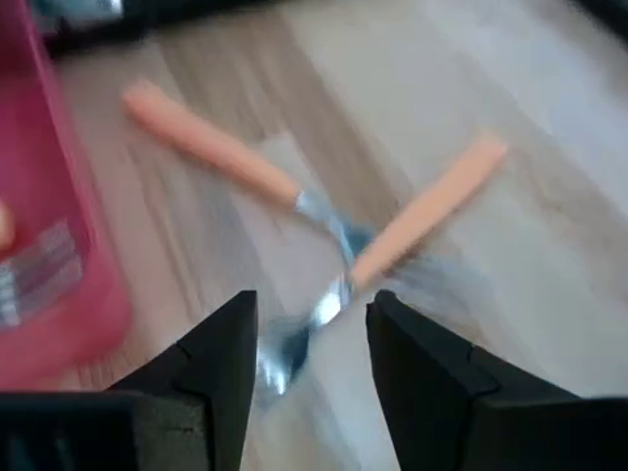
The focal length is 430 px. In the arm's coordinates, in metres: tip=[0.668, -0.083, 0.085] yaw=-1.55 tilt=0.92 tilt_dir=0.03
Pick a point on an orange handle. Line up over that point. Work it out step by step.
Orange handle: at (172, 123)
Spot straight below the gripper: (299, 379)
Offset right in the image ≈ -0.062 m
Offset up in the image ≈ 0.125 m
Image right, in the arm's axes = (cos(yaw), sin(yaw)) = (cos(-1.55), sin(-1.55)) = (0.021, -1.000)
Image up, in the arm's axes = (-sin(yaw), cos(yaw)) = (1.000, 0.021)
Move = offset right × image right + offset up × image up = -0.062 × (0.021, -1.000) + 0.125 × (1.000, 0.021) = (0.124, 0.065) m
Target = tip + move = (0.668, -0.083) + (0.124, 0.065) = (0.792, -0.018) m
Length of the move = √(0.124² + 0.065²) = 0.140 m
Already lined up (within 0.02 m)? 0.140 ≥ 0.02, so no
